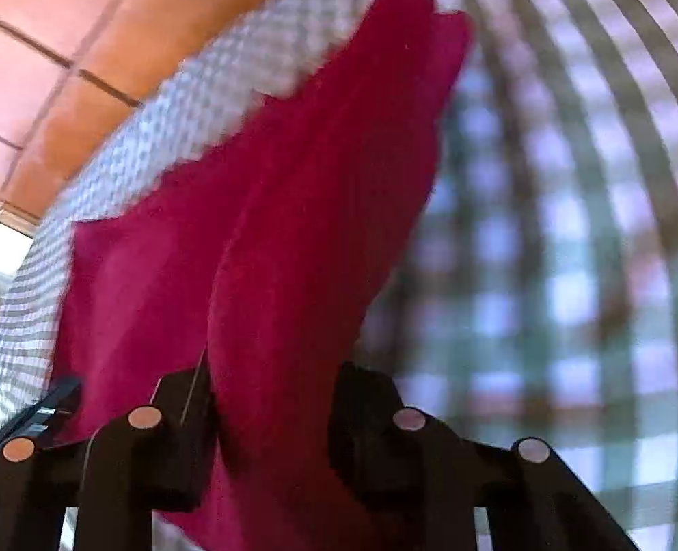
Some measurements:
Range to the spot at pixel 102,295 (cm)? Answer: 30.6
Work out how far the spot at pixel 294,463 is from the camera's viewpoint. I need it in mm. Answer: 84
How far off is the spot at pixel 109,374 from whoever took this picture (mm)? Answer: 234
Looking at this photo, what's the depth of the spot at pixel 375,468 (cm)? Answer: 7.4
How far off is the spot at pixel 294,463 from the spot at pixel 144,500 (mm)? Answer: 33
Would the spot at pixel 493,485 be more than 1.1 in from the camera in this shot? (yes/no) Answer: yes
